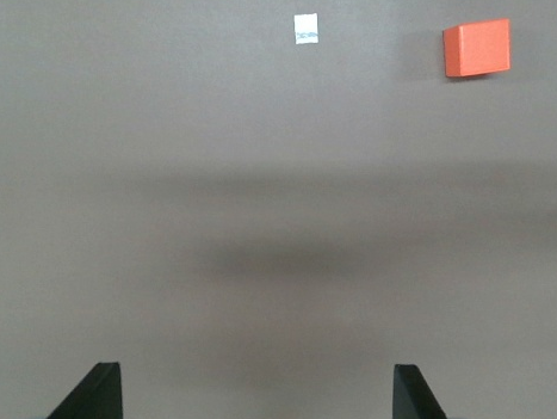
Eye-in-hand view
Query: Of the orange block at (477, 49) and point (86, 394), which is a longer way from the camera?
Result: Of the orange block at (477, 49) and point (86, 394), the camera is farther from the orange block at (477, 49).
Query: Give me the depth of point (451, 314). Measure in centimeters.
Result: Relative to the camera, point (451, 314) sits at a depth of 56.9 centimeters.
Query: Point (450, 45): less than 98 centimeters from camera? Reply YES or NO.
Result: YES
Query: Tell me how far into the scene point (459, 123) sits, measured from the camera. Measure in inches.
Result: Along the camera's viewing axis, point (459, 123) is 19.9 inches out.
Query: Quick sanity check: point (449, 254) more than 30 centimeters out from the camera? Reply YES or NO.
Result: YES
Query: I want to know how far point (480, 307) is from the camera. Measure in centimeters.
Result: The depth of point (480, 307) is 56.5 centimeters.
